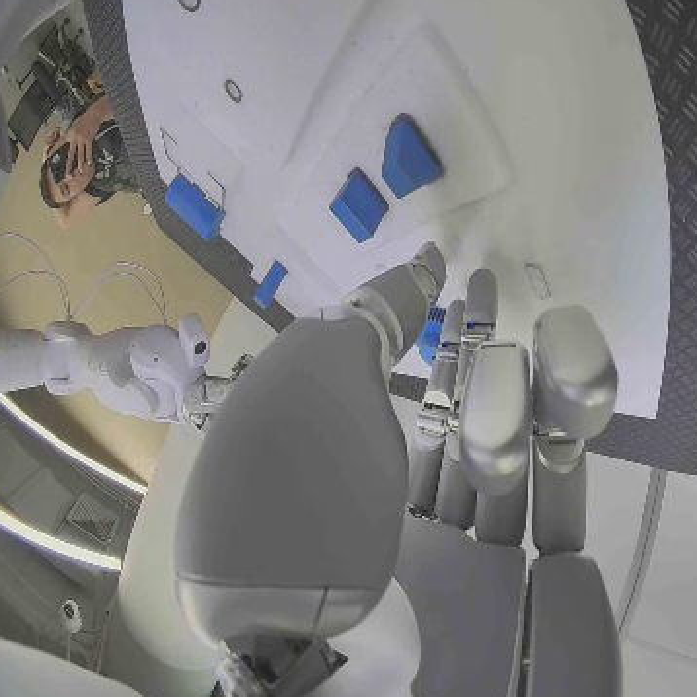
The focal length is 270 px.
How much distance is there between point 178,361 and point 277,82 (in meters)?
0.284

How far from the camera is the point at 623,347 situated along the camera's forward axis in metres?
0.090

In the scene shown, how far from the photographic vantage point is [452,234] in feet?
0.385

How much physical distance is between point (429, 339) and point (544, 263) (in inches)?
3.43

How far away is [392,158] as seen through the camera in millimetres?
82

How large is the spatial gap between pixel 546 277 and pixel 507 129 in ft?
0.203

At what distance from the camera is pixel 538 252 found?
94 millimetres

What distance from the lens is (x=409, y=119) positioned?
0.080 m

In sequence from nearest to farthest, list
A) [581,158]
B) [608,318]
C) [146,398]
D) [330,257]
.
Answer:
[581,158]
[608,318]
[330,257]
[146,398]

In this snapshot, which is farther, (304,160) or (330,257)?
(330,257)

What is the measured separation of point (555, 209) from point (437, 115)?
52 millimetres

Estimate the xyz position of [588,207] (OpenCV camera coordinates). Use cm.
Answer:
(8.3, -4.3, 6.5)

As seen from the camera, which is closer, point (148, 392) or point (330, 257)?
point (330, 257)

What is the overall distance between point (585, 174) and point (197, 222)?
0.299 meters

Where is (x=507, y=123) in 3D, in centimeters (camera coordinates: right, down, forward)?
(4.9, -5.9, 6.4)

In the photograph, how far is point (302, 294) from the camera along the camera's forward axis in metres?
0.292

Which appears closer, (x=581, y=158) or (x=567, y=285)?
(x=581, y=158)

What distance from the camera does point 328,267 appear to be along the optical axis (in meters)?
0.212

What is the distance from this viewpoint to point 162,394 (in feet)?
0.959

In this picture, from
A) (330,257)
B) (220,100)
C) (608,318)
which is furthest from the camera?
(330,257)

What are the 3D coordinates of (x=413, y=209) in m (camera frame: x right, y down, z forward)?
(0.028, -0.051, 0.112)

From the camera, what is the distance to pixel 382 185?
112 mm
